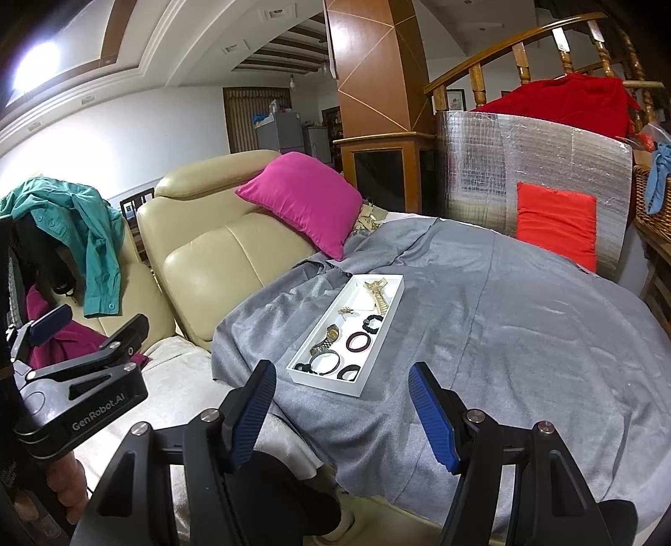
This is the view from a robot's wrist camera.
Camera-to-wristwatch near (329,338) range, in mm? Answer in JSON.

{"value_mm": 534}

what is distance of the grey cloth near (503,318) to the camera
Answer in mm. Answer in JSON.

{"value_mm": 509}

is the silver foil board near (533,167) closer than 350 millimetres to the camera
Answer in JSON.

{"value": false}

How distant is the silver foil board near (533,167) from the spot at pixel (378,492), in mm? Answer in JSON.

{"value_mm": 1299}

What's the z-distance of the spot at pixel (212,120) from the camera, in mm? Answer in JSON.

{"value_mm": 3224}

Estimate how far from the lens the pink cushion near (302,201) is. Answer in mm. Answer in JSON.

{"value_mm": 744}

